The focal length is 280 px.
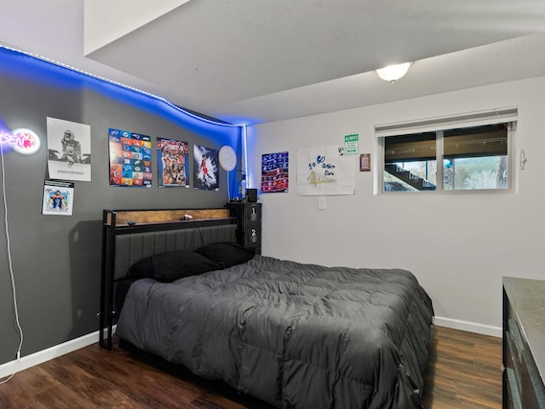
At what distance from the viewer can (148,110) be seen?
3085 mm

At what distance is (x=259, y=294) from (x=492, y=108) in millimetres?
2842

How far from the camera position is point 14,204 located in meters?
2.15

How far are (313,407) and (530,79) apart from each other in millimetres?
3304

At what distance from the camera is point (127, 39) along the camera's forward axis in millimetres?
1530

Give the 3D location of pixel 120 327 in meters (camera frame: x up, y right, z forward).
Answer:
(-1.03, -1.28, 2.38)

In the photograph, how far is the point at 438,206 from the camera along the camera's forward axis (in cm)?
303

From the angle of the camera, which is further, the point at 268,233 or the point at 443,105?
the point at 268,233

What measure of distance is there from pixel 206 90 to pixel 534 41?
2.42 m

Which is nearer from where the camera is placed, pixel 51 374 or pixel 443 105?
pixel 51 374

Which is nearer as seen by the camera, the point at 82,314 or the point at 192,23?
the point at 192,23

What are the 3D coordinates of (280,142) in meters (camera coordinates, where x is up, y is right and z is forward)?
(0.89, 0.11, 4.06)

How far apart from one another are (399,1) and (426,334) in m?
2.21

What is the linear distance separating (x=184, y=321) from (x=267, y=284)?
718 mm

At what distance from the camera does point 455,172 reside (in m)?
3.09

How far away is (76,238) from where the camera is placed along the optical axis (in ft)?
8.21

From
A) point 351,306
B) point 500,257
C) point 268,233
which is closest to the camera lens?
point 351,306

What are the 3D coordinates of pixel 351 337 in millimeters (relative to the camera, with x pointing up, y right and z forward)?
(-706, 417, 1503)

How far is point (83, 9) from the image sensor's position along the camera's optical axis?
1.66 metres

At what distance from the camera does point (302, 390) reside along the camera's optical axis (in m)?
1.54

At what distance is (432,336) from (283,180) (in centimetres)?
249

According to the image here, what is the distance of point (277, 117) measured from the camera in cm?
390

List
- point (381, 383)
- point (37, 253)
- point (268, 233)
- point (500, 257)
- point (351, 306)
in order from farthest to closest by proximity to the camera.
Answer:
point (268, 233) > point (500, 257) > point (37, 253) > point (351, 306) > point (381, 383)
